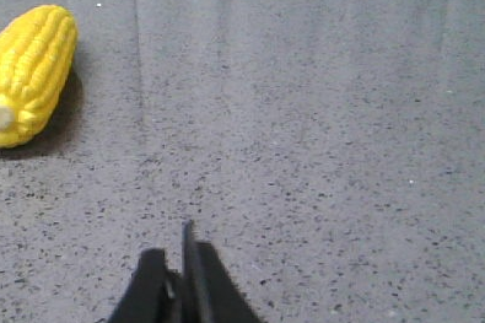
[INFO] the corn seen at (x=20, y=73) ahead of fingertips along the tool axis (m): 0.197
[INFO] lateral correction for the corn seen at (x=20, y=73): left
